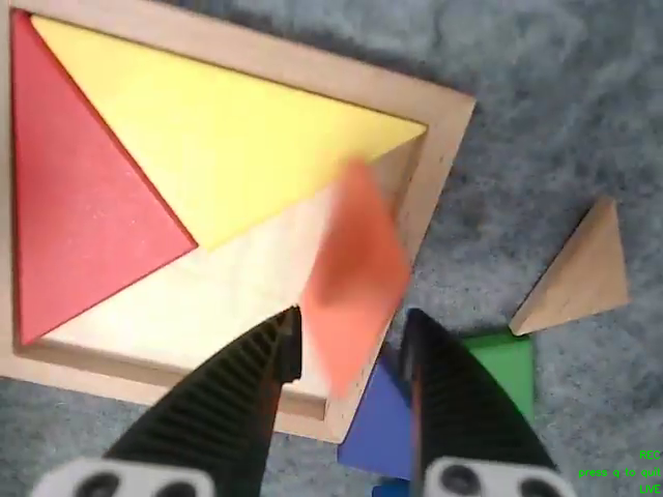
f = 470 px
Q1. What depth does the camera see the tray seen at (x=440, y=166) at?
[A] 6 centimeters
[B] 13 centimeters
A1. [B]

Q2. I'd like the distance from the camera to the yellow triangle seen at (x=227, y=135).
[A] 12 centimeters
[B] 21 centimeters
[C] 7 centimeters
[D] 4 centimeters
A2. [A]

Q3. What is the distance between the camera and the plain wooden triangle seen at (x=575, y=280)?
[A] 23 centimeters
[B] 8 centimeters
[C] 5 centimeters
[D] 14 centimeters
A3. [D]

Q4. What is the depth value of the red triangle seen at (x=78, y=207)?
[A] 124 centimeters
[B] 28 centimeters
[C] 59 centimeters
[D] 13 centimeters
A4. [D]

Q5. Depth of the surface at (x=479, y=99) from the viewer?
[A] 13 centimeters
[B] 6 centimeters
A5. [A]

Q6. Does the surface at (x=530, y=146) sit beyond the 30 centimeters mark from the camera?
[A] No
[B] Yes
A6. [A]

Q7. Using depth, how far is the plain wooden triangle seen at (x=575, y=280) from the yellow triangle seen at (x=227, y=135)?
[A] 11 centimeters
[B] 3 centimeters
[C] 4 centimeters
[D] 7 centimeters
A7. [A]

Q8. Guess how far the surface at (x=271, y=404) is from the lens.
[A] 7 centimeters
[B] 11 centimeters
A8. [B]

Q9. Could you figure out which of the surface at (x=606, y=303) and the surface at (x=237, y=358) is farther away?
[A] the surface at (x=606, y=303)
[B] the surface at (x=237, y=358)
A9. [A]

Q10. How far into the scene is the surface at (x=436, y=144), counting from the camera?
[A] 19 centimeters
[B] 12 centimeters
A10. [B]

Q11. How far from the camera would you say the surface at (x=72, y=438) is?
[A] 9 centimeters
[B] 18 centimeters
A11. [B]

